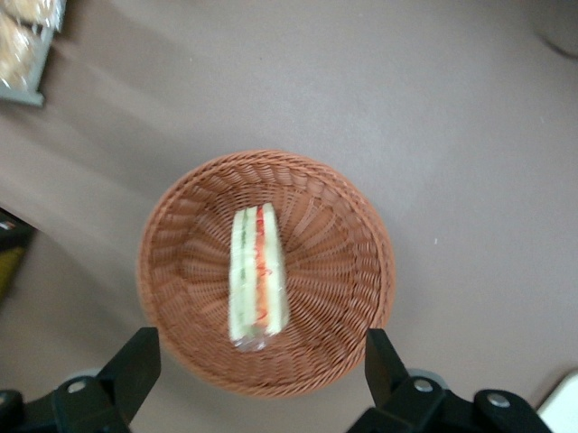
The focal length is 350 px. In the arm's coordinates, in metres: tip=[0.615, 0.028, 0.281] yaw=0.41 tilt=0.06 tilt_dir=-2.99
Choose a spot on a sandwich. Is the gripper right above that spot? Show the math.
Sandwich: at (257, 280)
Where the gripper would land: (292, 231)
Offset right in the picture ≈ -0.031 m
Offset up in the picture ≈ -0.034 m
Picture right, in the arm's axes = (cos(yaw), sin(yaw)) = (cos(0.41), sin(0.41)) = (0.917, 0.399)
Picture up, in the arm's axes = (-sin(yaw), cos(yaw)) = (-0.399, 0.917)
Move = offset right * picture right + offset up * picture up = -0.031 * (0.917, 0.399) + (-0.034) * (-0.399, 0.917) = (-0.015, -0.044) m
Goal = tip + move = (0.615, 0.028) + (-0.015, -0.044) = (0.600, -0.016) m
Distance to move = sqrt((-0.015)^2 + (-0.044)^2) = 0.046 m
Lined up (within 0.02 m)? 0.046 >= 0.02, so no
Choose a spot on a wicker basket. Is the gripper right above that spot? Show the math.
Wicker basket: at (190, 271)
Where the gripper would land: (292, 231)
Offset right in the picture ≈ -0.130 m
Offset up in the picture ≈ -0.051 m
Picture right, in the arm's axes = (cos(yaw), sin(yaw)) = (cos(0.41), sin(0.41)) = (0.917, 0.399)
Picture up, in the arm's axes = (-sin(yaw), cos(yaw)) = (-0.399, 0.917)
Move = offset right * picture right + offset up * picture up = -0.130 * (0.917, 0.399) + (-0.051) * (-0.399, 0.917) = (-0.099, -0.099) m
Goal = tip + move = (0.615, 0.028) + (-0.099, -0.099) = (0.516, -0.071) m
Distance to move = sqrt((-0.099)^2 + (-0.099)^2) = 0.140 m
Lined up (within 0.02 m)? 0.140 >= 0.02, so no
